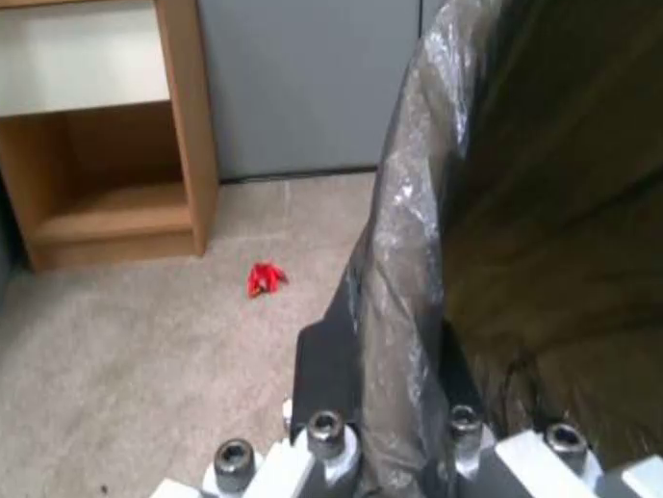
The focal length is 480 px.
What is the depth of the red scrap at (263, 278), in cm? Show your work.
Real size ~ 8.1 cm
Endpoints: (247, 282), (284, 273)
Size in pixels = sqrt((284 - 247)**2 + (282 - 273)**2) = 38 px
Depth = focal length * real size / size in pixels = 480 * 8.1 / 38 = 102.3 cm
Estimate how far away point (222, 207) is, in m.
1.310
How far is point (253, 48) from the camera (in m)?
1.272
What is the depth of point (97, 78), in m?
0.954
